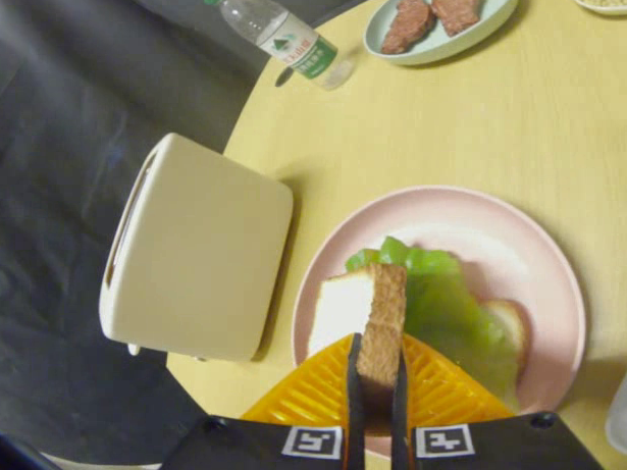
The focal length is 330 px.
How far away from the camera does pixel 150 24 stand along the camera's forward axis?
646mm

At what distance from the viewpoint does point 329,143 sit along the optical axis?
1.233 feet

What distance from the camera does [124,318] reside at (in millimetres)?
252

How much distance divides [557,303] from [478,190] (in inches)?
4.42

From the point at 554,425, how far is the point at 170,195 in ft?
1.005

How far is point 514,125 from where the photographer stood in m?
0.207

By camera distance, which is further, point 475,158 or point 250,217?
point 250,217

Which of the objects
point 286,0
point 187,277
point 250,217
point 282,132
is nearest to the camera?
point 187,277

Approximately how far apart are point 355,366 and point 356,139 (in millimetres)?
288

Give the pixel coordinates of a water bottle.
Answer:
(282, 38)

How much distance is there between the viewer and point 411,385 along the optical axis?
101 mm

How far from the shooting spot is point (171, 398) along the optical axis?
31.43 inches

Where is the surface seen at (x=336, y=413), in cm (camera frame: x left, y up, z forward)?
(-0.4, -6.1, 8.7)

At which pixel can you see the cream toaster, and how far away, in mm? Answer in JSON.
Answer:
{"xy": [196, 249], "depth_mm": 295}

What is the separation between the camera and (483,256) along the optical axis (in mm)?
189

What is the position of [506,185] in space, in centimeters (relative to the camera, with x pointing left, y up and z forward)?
(-13.2, 3.8, 20.1)

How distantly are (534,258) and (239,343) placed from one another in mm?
283

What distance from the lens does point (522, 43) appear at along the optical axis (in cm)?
21.2

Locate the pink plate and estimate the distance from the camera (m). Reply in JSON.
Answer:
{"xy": [517, 233], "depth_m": 0.172}

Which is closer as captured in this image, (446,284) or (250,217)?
(446,284)

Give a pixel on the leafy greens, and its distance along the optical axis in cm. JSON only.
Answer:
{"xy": [451, 310], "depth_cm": 16.8}
